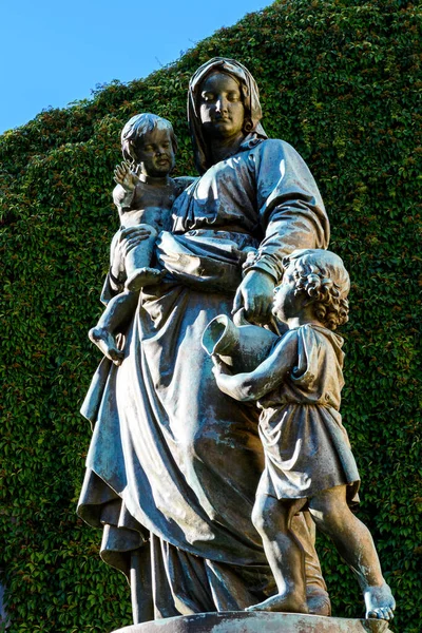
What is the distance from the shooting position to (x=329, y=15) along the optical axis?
13.3 metres

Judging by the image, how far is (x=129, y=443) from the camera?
488 cm

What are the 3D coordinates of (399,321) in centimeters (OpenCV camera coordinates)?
(176, 4, 1171)

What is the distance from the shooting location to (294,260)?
4.46 metres

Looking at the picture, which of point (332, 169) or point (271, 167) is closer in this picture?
point (271, 167)

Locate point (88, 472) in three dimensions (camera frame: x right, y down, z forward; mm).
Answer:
(-489, 620, 4992)

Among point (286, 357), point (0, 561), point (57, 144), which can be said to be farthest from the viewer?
point (57, 144)

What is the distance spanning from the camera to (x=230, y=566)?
4492 millimetres

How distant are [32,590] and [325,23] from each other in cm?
651

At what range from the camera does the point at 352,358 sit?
11523 millimetres

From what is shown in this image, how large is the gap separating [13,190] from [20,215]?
47 centimetres

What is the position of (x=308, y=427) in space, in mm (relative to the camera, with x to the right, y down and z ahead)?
(333, 379, 4273)

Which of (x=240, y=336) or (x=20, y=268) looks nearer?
(x=240, y=336)

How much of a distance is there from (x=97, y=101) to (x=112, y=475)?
8.98 m

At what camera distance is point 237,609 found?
4.40 m

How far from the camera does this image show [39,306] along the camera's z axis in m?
12.1

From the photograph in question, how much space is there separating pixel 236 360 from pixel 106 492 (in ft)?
2.79

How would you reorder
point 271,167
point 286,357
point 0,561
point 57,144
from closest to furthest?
point 286,357
point 271,167
point 0,561
point 57,144

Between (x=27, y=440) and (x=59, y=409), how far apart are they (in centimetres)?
40

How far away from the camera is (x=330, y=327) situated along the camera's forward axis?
4508 mm

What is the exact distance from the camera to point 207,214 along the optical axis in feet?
16.9

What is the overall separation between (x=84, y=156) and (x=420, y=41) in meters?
3.69

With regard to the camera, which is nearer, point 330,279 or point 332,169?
point 330,279
